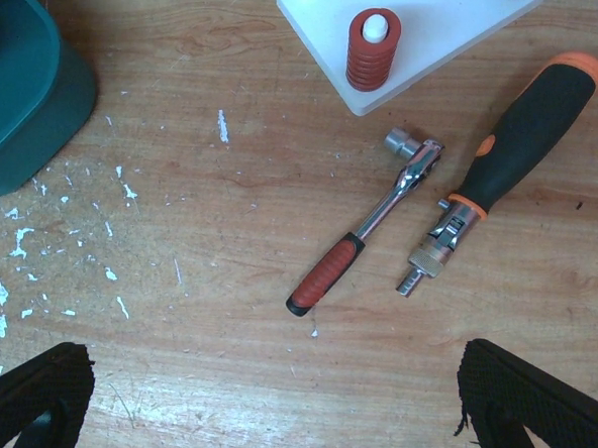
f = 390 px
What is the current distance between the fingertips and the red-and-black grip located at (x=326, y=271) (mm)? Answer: Approximately 170mm.
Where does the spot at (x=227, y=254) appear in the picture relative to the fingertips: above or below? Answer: Above.
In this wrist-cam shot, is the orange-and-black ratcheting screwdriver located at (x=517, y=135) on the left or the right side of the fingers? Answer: Right.
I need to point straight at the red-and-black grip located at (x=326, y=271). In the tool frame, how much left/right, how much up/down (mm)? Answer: 33mm to the right, then 74mm down.
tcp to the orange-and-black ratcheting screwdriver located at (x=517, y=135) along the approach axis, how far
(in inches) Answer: Approximately 6.8in.
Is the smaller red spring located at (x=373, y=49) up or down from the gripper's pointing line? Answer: Up.
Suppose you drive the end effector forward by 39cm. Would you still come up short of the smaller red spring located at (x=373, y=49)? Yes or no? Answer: No.
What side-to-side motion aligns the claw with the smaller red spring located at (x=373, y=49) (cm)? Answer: 5.5cm to the right.
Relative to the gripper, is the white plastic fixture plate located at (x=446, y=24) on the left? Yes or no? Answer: No.
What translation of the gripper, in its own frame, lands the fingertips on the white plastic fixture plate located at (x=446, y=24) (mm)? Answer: 118mm to the right, then 75mm up, then 238mm forward.
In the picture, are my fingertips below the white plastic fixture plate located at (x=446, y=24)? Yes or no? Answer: Yes.
